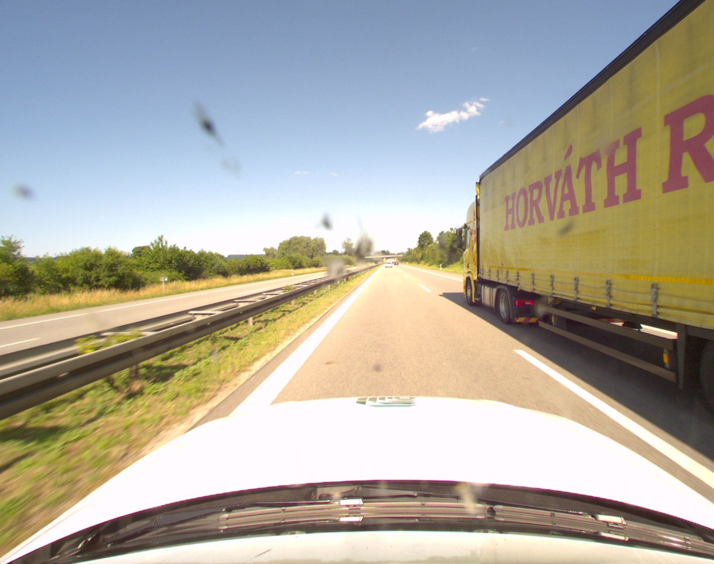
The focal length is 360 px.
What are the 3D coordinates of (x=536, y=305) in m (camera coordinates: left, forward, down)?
(-3.40, 6.62, 0.43)

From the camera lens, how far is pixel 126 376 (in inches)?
207

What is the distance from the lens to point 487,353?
5.81m

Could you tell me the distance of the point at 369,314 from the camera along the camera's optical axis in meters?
10.4

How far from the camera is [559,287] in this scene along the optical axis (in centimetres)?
565

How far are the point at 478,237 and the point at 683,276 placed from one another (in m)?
7.77

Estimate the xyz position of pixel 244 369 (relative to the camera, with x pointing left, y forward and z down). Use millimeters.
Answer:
(1595, 5494, 1245)

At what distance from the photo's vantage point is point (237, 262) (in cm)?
6199

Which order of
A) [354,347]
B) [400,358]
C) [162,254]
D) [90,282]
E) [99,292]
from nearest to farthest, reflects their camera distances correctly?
[400,358] → [354,347] → [99,292] → [90,282] → [162,254]

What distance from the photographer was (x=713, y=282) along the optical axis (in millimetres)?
2924

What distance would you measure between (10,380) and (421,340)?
5492 mm

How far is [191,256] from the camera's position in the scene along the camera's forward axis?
150 feet

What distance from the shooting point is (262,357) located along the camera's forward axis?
6.15m

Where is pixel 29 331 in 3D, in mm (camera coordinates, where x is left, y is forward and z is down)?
(9248, 11113, 1363)

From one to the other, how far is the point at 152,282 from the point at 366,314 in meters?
37.0

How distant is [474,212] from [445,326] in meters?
5.02

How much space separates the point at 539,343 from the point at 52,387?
6.70 m

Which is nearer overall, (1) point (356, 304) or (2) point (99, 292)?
(1) point (356, 304)

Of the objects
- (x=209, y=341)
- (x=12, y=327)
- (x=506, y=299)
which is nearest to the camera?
(x=209, y=341)

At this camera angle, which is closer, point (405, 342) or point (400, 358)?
point (400, 358)

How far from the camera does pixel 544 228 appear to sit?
618cm

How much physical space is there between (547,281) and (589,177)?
6.40 feet

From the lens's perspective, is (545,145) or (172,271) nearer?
(545,145)
